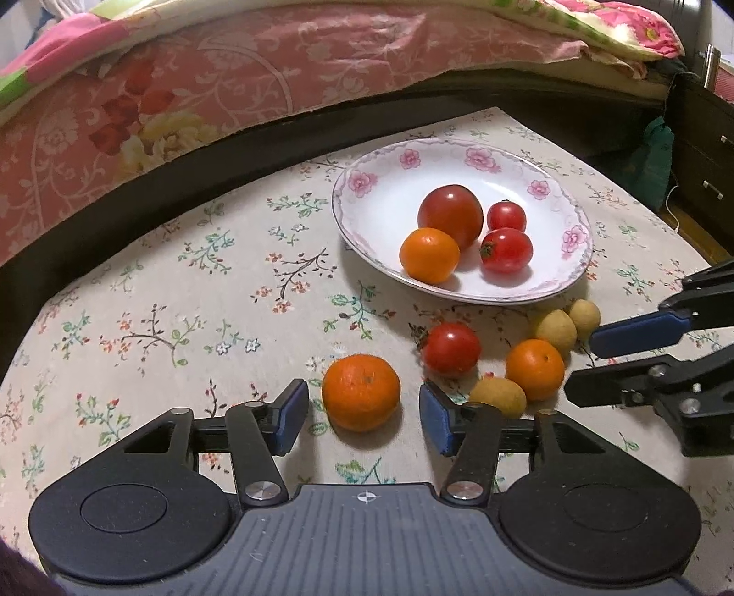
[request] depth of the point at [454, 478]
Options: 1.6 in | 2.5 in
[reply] 2.5 in
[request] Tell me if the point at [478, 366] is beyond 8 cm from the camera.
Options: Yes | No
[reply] Yes
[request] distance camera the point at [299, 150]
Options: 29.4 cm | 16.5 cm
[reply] 29.4 cm
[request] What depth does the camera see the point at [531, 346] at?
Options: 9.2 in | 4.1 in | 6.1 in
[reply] 6.1 in
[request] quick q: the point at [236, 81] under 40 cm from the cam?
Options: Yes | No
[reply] Yes
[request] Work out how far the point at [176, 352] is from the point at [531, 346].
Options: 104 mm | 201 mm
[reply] 201 mm
